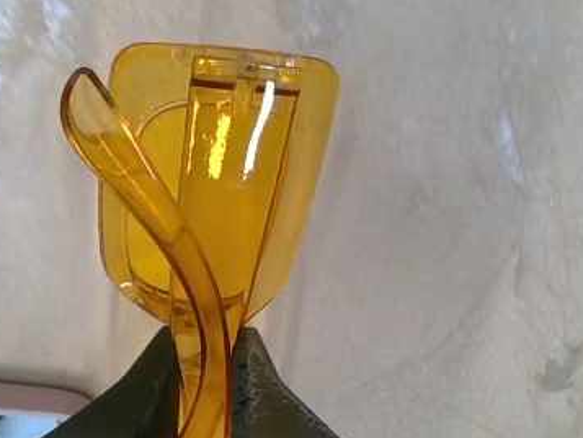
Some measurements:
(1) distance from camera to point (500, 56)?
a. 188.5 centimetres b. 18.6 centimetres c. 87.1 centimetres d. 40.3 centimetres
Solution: b
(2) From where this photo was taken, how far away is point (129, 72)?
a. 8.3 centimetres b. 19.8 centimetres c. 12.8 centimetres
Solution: c
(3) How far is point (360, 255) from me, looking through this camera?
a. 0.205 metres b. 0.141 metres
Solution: a
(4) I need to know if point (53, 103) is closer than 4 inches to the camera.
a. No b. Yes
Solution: a
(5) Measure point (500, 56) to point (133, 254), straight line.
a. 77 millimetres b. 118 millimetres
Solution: b
